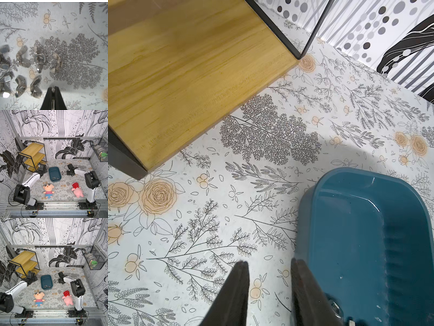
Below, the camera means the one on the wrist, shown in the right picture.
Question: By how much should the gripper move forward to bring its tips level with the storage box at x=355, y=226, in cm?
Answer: Approximately 13.7 centimetres.

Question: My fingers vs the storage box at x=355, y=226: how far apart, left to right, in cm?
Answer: Right: 12.9 centimetres.

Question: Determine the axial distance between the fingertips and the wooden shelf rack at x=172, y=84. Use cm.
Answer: Approximately 19.6 centimetres.

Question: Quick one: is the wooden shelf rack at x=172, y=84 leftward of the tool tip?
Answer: Yes.

